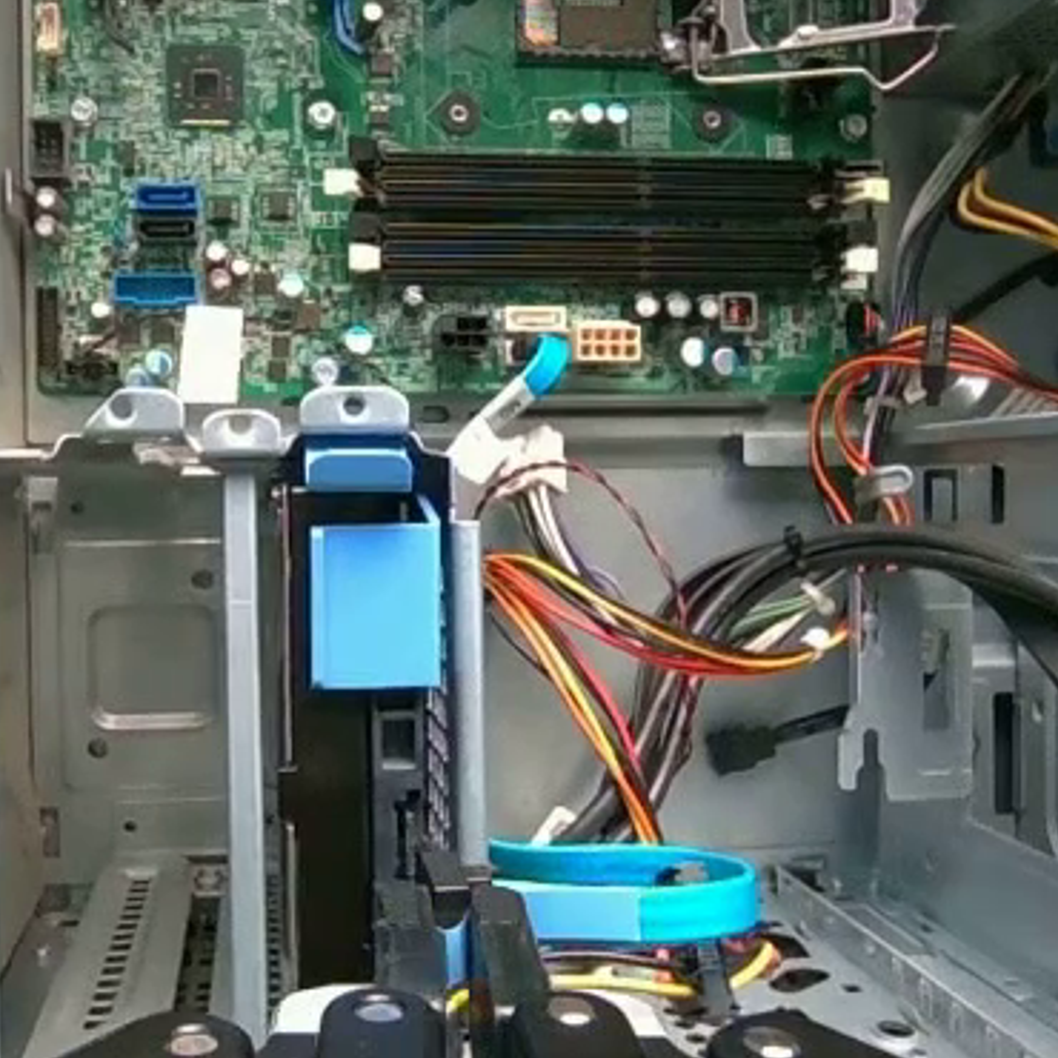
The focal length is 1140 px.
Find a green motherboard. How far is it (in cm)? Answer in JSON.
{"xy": [361, 101], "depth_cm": 31.8}
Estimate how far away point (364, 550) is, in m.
0.178
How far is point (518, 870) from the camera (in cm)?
23.0
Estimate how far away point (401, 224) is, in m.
0.313
